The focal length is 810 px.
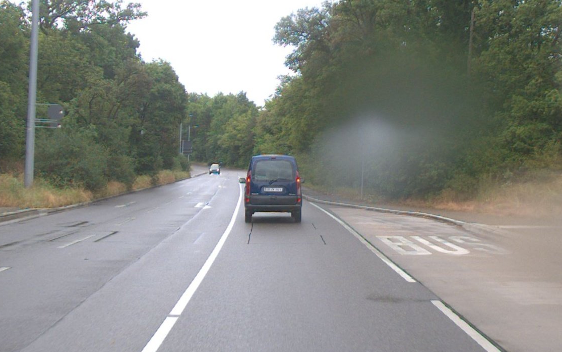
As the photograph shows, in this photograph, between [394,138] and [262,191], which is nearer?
[262,191]

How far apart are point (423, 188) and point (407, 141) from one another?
2.10 meters

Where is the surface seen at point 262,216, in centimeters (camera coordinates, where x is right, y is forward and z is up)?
(-55, 2516, -119)

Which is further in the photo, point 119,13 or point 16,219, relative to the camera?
point 119,13

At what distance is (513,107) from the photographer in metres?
31.2

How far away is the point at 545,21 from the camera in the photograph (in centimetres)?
2857

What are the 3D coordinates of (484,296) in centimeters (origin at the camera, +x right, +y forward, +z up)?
(251, 992, -141)

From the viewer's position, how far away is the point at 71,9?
239 ft

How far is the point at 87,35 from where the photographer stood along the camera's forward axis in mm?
74435

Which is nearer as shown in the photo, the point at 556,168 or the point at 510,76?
the point at 556,168

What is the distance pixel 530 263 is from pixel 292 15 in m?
31.3

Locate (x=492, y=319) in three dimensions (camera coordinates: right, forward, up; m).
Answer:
(2.17, 8.24, -1.40)

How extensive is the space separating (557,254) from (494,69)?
2291cm

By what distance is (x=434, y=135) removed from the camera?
32354mm

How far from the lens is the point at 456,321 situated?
27.0ft

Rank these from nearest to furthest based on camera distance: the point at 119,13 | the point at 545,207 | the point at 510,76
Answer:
the point at 545,207, the point at 510,76, the point at 119,13

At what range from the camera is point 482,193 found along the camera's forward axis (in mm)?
28351

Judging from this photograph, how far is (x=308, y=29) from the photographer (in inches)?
1676

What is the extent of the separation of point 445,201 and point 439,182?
139cm

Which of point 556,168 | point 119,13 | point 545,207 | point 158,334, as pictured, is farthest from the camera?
point 119,13

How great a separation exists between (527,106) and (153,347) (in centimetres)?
2522

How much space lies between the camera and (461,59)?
121ft

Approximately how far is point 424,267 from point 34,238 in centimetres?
874
